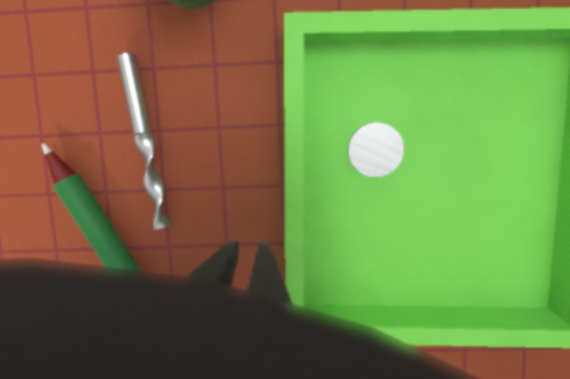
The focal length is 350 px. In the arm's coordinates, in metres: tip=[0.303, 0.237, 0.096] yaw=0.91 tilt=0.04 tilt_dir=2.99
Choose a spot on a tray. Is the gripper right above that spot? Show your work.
Tray: pixel (465, 174)
Spot straight below the gripper: (258, 219)
Offset right in the image ≈ 0.078 m
Offset up in the image ≈ 0.023 m
Image right, in the arm's axes = (cos(yaw), sin(yaw)) = (cos(0.91), sin(0.91)) = (0.614, 0.790)
Image up, in the arm's axes = (-sin(yaw), cos(yaw)) = (-0.790, 0.614)
Move = offset right · image right + offset up · image up = 0.078 · (0.614, 0.790) + 0.023 · (-0.790, 0.614) = (0.030, 0.076) m
Goal = tip + move = (0.303, 0.237) + (0.030, 0.076) = (0.333, 0.313) m
Length of the move = √(0.030² + 0.076²) = 0.082 m
Lined up (within 0.02 m)? 0.082 ≥ 0.02, so no
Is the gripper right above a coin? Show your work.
Coin: pixel (375, 150)
Spot straight below the gripper: (258, 219)
Offset right in the image ≈ 0.043 m
Offset up in the image ≈ 0.031 m
Image right, in the arm's axes = (cos(yaw), sin(yaw)) = (cos(0.91), sin(0.91)) = (0.614, 0.790)
Image up, in the arm's axes = (-sin(yaw), cos(yaw)) = (-0.790, 0.614)
Move = offset right · image right + offset up · image up = 0.043 · (0.614, 0.790) + 0.031 · (-0.790, 0.614) = (0.002, 0.053) m
Goal = tip + move = (0.303, 0.237) + (0.002, 0.053) = (0.305, 0.290) m
Length of the move = √(0.002² + 0.053²) = 0.053 m
Lined up (within 0.02 m)? 0.053 ≥ 0.02, so no
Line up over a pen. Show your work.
Pen: pixel (89, 214)
Spot straight below the gripper: (258, 219)
Offset right in the image ≈ -0.064 m
Offset up in the image ≈ 0.002 m
Image right, in the arm's axes = (cos(yaw), sin(yaw)) = (cos(0.91), sin(0.91)) = (0.614, 0.790)
Image up, in the arm's axes = (-sin(yaw), cos(yaw)) = (-0.790, 0.614)
Move = offset right · image right + offset up · image up = -0.064 · (0.614, 0.790) + 0.002 · (-0.790, 0.614) = (-0.041, -0.049) m
Goal = tip + move = (0.303, 0.237) + (-0.041, -0.049) = (0.262, 0.188) m
Length of the move = √((-0.041)² + (-0.049)²) = 0.064 m
Already lined up (within 0.02 m)? 0.064 ≥ 0.02, so no
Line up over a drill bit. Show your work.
Drill bit: pixel (142, 132)
Spot straight below the gripper: (258, 219)
Offset right in the image ≈ -0.044 m
Offset up in the image ≈ 0.034 m
Image right, in the arm's axes = (cos(yaw), sin(yaw)) = (cos(0.91), sin(0.91)) = (0.614, 0.790)
Image up, in the arm's axes = (-sin(yaw), cos(yaw)) = (-0.790, 0.614)
Move = offset right · image right + offset up · image up = -0.044 · (0.614, 0.790) + 0.034 · (-0.790, 0.614) = (-0.054, -0.014) m
Goal = tip + move = (0.303, 0.237) + (-0.054, -0.014) = (0.249, 0.223) m
Length of the move = √((-0.054)² + (-0.014)²) = 0.056 m
Already lined up (within 0.02 m)? 0.056 ≥ 0.02, so no
